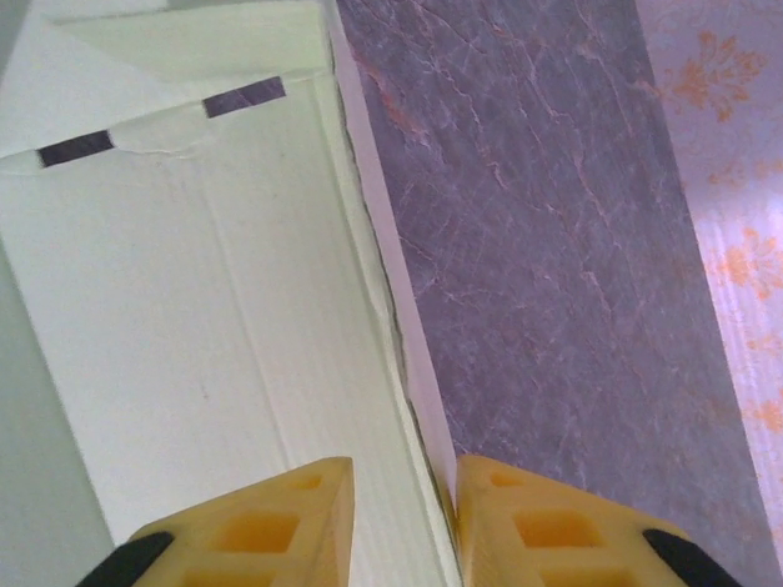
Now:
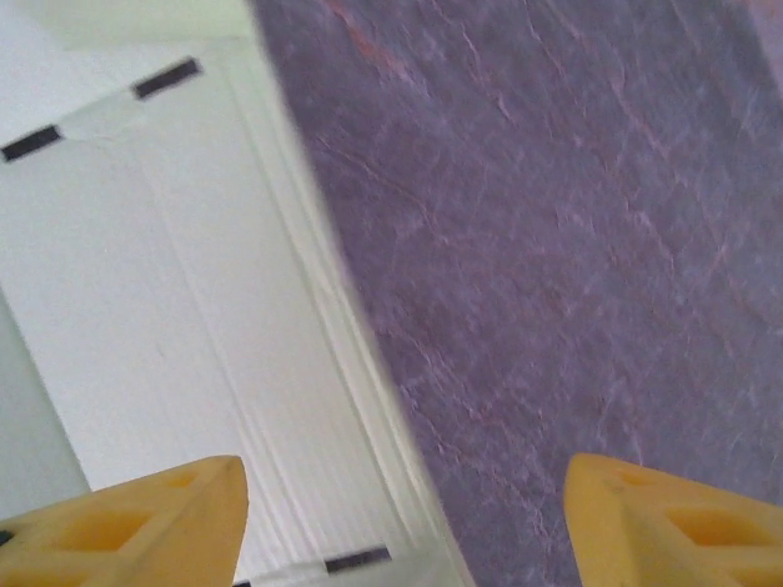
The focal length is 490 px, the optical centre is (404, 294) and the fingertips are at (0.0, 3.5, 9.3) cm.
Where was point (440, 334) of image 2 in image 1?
[445, 383]
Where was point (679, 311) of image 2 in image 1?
[613, 356]
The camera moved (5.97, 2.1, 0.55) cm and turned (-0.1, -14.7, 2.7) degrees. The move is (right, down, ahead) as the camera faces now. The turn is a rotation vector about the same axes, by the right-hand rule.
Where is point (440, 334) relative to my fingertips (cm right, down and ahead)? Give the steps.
In image 1: (445, 383)
Lens distortion: small
Corrected for the turn = (445, 383) rotated by (0.1, 14.7, -2.7) degrees = (582, 382)
Disparity in x = 582 - 440 = 142 px
Pixels from centre = 582 - 404 = 178 px
Depth = (focal length * move right - pixels from centre * move ahead) / disparity = (490 * 5.97 - 178 * 0.55) / 142 = (2925.3 - 97.9) / 142 = 2827.4 / 142 = 19.9 cm
Right of the camera = (x - centre x) * depth / focal length = (440 - 404) * 19.9 / 490 = 1.5 cm
Down from the camera = (y - centre y) * depth / focal length = (334 - 294) * 19.9 / 490 = 1.6 cm
Offset = (right, down, depth) - fingertips = (1.5, 1.6, 19.9) - (0.0, 3.5, 9.3) = (1.5, -1.9, 10.6) cm
Between the fingers? no
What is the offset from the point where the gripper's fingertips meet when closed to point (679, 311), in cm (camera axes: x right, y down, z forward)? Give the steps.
In image 1: (613, 356)
Lens distortion: small
Corrected for the turn = (613, 356) rotated by (0.1, 14.7, -2.7) degrees = (787, 350)
Disparity in x = 787 - 679 = 108 px
Pixels from centre = 787 - 404 = 383 px
Depth = (focal length * move right - pixels from centre * move ahead) / disparity = (490 * 5.97 - 383 * 0.55) / 108 = (2925.3 - 210.65) / 108 = 2714.65 / 108 = 25.1 cm
Right of the camera: about 14.2 cm
Down from the camera: about 0.9 cm
Offset = (right, down, depth) - fingertips = (14.2, 0.9, 25.1) - (0.0, 3.5, 9.3) = (14.2, -2.6, 15.8) cm
Between the fingers? no
